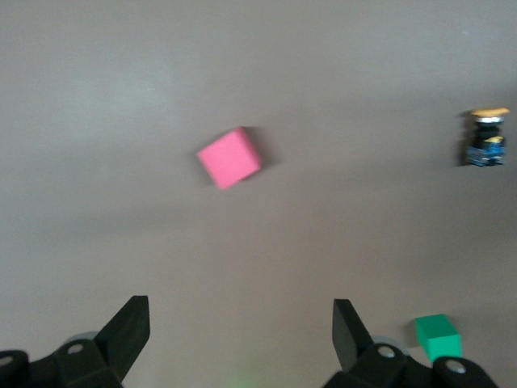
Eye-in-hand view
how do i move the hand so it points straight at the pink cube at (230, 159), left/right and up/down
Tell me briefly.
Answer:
That's 1.2 inches to the left and 3.5 inches up.
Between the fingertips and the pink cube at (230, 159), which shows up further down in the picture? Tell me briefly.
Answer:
In the picture, the fingertips appear further down.
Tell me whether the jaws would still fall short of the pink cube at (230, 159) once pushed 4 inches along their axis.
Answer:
yep
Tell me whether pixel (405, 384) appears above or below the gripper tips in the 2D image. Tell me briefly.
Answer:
In the 2D image, pixel (405, 384) is below the gripper tips.
